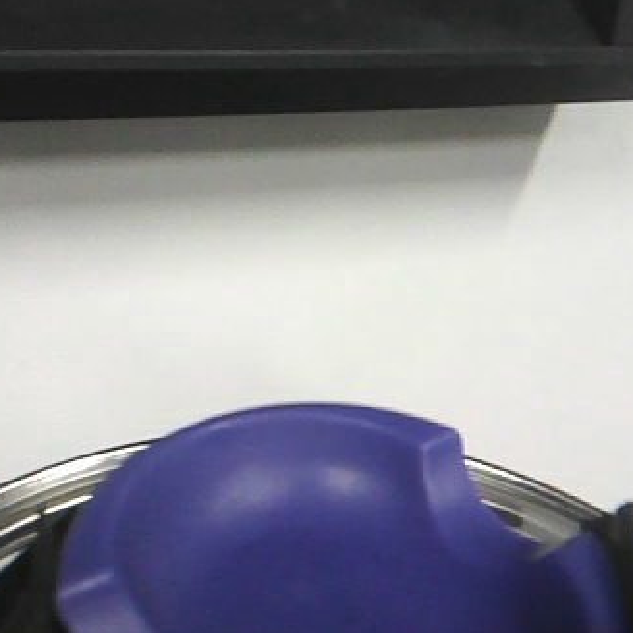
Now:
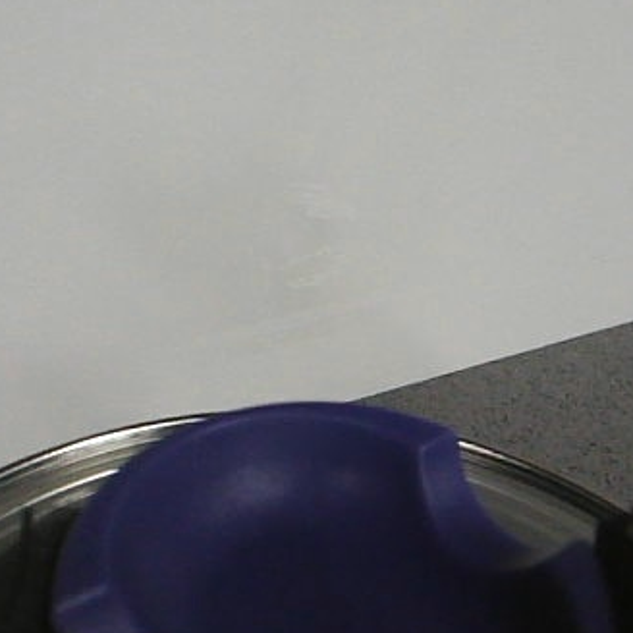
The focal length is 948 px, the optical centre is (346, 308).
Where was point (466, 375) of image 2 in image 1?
hidden
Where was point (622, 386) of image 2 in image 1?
hidden
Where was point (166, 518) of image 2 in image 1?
on the gripper
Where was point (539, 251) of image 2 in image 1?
hidden
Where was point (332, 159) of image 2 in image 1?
hidden
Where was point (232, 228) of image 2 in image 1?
hidden
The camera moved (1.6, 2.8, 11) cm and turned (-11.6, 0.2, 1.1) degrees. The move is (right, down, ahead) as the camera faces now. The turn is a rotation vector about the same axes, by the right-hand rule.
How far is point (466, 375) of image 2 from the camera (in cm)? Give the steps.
Same point in image 1: hidden, so can't triangulate
Estimated depth ~ 46.1 cm
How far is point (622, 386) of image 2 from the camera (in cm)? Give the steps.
Same point in image 1: hidden, so can't triangulate
Estimated depth ~ 45.7 cm
